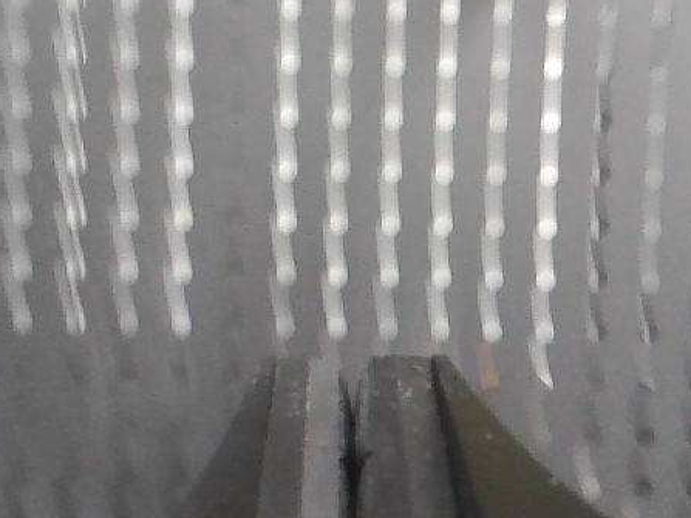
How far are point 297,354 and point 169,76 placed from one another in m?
0.093

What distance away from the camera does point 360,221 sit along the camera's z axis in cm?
23.3

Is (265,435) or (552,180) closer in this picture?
(265,435)

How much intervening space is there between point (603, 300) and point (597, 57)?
0.074 meters

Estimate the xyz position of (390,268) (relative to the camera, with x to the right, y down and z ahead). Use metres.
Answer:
(0.014, 0.003, 0.235)

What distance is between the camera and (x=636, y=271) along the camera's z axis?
235 mm

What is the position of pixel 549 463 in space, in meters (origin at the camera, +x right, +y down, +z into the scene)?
(0.063, 0.063, 0.244)

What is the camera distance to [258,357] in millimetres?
238

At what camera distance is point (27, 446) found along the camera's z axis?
24.1cm

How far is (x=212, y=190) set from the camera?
0.759 ft

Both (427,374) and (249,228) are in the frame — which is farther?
(249,228)

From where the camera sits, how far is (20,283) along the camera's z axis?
9.22 inches

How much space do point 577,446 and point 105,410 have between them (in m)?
0.146

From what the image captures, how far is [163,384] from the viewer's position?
239mm

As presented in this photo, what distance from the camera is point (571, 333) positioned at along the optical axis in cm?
23.8

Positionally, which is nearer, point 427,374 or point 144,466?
point 427,374

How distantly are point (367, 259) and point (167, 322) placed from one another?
0.064 meters

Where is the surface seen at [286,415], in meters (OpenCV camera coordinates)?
(-0.007, 0.020, 0.098)

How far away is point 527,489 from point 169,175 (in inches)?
6.86

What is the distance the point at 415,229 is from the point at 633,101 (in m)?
0.076

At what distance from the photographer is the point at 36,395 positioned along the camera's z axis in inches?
9.41
